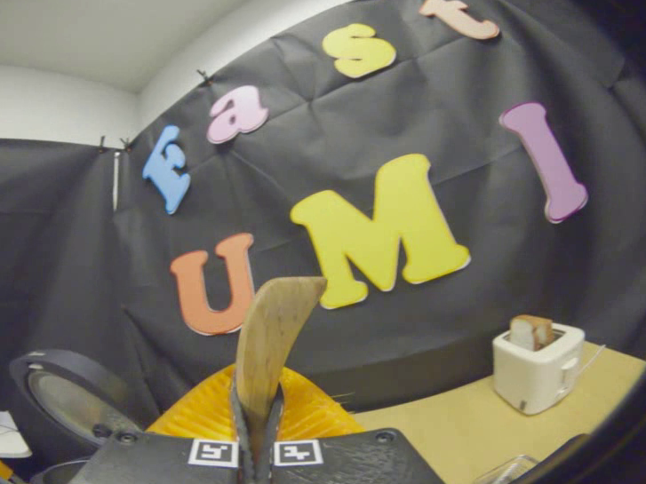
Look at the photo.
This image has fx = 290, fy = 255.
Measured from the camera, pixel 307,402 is 100 mm away.
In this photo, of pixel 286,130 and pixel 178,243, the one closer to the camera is pixel 286,130.
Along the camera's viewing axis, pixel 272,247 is 798 mm out.
